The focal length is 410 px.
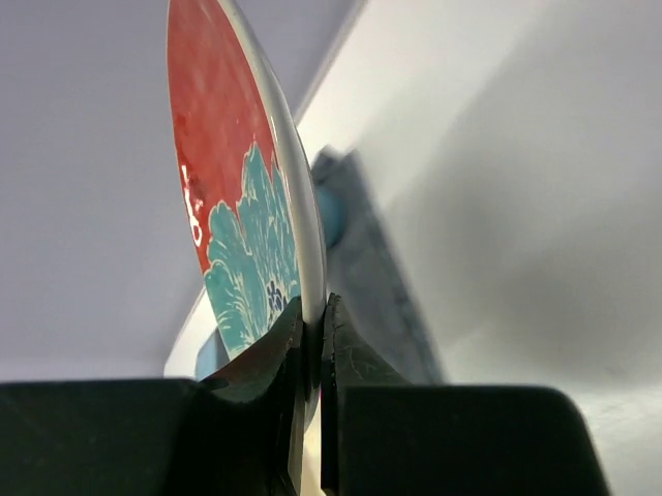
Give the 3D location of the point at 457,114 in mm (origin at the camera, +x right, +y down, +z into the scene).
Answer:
(102, -113, 335)

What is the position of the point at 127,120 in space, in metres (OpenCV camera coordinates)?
(-0.269, -0.171, 0.531)

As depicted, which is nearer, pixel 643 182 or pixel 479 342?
pixel 643 182

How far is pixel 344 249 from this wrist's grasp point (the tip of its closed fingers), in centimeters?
29.0

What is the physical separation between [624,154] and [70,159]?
2.020ft

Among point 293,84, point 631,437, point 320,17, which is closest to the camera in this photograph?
point 631,437

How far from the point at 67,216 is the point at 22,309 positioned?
26.6 cm

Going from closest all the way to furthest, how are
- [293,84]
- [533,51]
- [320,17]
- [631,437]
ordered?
[631,437] < [533,51] < [320,17] < [293,84]

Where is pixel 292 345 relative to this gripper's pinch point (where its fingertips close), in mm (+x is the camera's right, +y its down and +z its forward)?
(-4, 3, -54)

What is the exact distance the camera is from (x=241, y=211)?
0.749 feet

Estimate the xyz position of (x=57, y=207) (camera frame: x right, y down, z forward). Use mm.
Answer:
(-409, -65, 601)

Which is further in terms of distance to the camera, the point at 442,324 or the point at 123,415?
the point at 442,324

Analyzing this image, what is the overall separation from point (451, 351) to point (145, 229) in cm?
56.5

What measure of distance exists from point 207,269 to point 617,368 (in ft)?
0.846

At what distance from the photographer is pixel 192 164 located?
26.1cm

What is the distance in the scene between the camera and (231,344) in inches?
10.78

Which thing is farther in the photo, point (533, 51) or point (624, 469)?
point (533, 51)

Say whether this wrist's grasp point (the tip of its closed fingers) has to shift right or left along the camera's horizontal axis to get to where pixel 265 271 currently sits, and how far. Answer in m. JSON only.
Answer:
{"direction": "left", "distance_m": 0.030}

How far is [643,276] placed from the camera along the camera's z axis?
0.695ft

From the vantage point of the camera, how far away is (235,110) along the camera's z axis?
0.650 feet

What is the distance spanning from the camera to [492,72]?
0.311m

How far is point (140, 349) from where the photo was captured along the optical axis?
3.169 feet

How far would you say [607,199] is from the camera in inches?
9.12

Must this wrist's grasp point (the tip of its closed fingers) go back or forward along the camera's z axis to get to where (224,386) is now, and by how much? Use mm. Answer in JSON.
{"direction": "back", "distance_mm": 80}

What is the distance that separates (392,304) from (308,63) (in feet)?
1.170

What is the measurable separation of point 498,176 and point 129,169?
0.512 metres

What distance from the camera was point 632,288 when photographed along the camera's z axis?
0.215m
